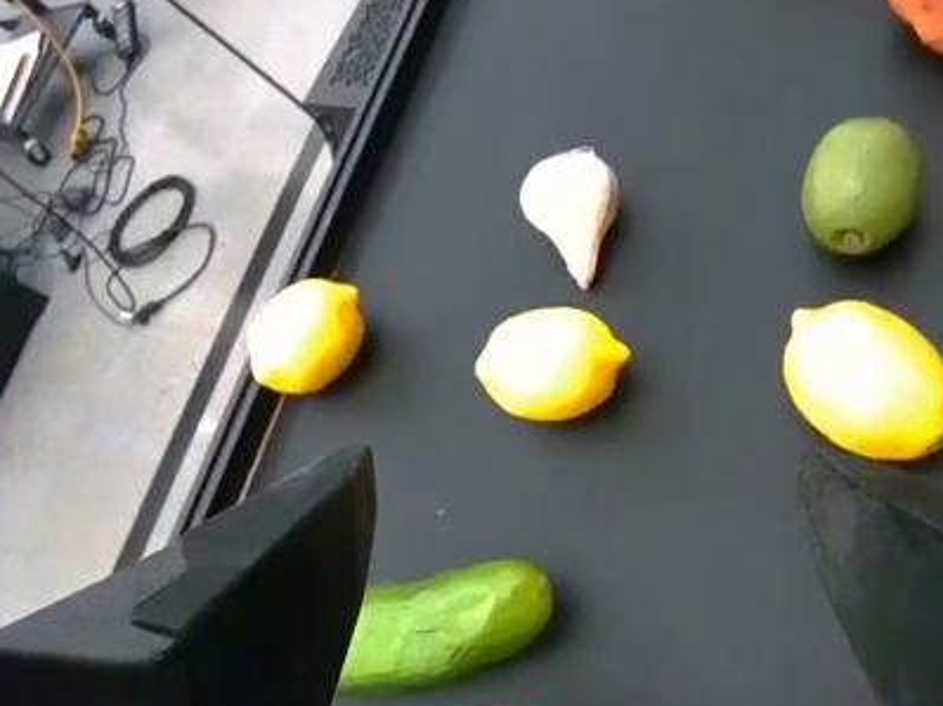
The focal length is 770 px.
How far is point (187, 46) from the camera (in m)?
2.48
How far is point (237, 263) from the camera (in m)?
1.93
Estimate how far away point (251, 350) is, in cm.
42.4
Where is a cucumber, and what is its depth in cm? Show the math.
Pixel: (445, 624)
Endpoints: (434, 577), (455, 679)
Size in the image = sqrt((455 - 434)^2 + (679 - 577)^2) = 104 px
Physical size ≈ 4.2 cm
Depth = focal length * physical size / size in the image = 770 * 4.2 / 104 = 31.1 cm
